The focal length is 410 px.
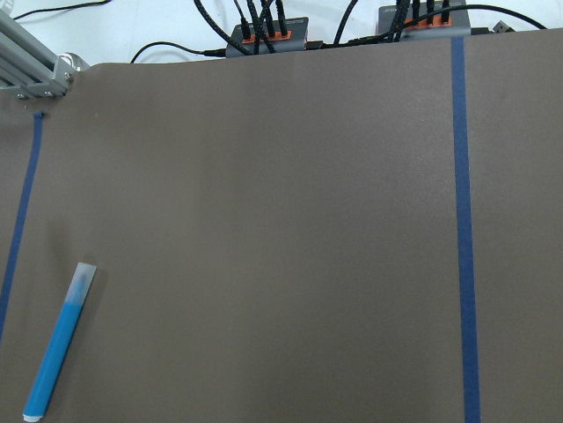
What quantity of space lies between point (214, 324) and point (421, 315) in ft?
0.525

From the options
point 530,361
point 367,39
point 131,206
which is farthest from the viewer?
point 367,39

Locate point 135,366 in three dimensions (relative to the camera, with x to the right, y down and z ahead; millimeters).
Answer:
(-120, 128, 332)

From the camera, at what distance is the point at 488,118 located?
320 mm

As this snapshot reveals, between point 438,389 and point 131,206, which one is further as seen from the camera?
point 131,206

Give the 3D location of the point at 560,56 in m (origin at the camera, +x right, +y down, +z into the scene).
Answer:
(0.222, -0.122, 0.320)

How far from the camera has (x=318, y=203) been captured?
334 millimetres

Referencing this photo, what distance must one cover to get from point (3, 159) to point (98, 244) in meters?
0.155

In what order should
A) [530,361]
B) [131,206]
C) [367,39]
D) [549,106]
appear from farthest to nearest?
[367,39], [131,206], [549,106], [530,361]

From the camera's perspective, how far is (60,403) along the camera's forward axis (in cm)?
33.8

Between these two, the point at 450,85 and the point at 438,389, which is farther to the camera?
the point at 450,85

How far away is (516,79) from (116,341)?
0.391 meters

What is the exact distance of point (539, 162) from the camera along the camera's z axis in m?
0.304

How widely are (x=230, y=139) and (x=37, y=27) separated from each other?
1.497ft

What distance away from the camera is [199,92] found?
0.386m

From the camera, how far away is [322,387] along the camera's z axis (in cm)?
29.7

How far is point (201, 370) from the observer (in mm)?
320

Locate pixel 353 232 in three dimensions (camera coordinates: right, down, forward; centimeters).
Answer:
(5.7, 1.7, 32.1)

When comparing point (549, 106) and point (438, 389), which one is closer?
point (438, 389)

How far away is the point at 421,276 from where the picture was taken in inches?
11.88

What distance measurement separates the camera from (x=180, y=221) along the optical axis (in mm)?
357

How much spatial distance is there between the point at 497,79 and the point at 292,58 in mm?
174

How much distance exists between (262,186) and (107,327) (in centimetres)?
17.9
